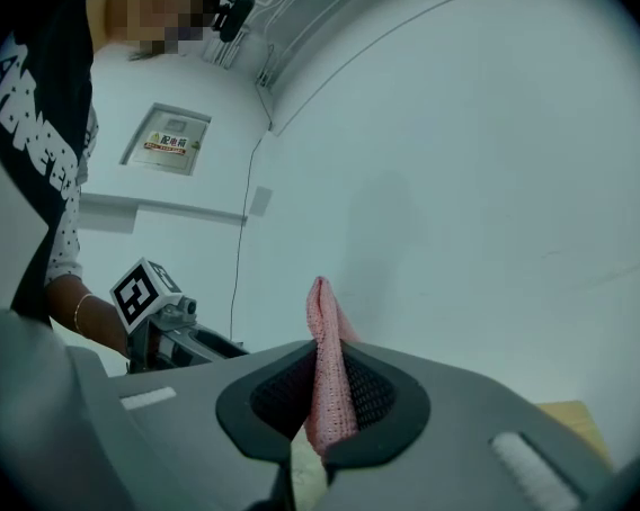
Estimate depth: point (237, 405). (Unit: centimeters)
4.2 cm from the camera.
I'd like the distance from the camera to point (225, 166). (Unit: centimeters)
Around 99.9 cm.
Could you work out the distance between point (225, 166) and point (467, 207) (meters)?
It's about 1.288 m.
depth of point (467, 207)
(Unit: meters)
0.287 m, roughly.
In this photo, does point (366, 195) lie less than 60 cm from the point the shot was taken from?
Yep.
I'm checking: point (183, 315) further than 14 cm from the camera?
Yep.
